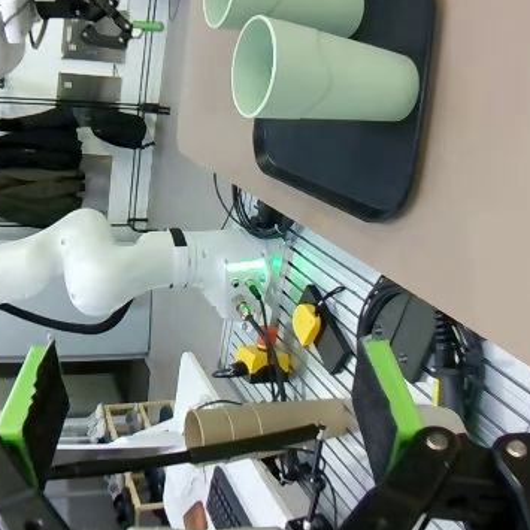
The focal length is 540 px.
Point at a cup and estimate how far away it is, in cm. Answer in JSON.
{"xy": [293, 70], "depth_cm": 41.3}
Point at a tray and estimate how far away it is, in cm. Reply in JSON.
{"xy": [353, 164], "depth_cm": 57.4}
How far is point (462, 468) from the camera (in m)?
0.09
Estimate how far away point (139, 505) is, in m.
2.64
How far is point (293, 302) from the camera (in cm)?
96.2
